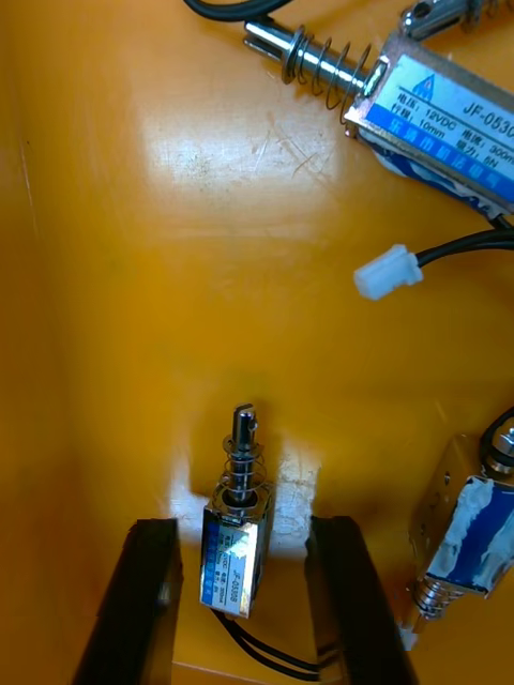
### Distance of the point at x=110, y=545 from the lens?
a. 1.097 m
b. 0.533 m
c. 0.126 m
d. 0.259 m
c.

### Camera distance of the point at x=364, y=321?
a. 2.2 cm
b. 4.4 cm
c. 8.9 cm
c.

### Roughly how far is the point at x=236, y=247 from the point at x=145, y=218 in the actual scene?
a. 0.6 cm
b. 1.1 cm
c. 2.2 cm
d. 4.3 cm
c.

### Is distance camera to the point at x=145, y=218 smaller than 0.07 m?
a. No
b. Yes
a.

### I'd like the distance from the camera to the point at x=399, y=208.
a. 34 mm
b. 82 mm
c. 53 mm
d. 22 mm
b.

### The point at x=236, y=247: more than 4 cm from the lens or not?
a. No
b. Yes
b.

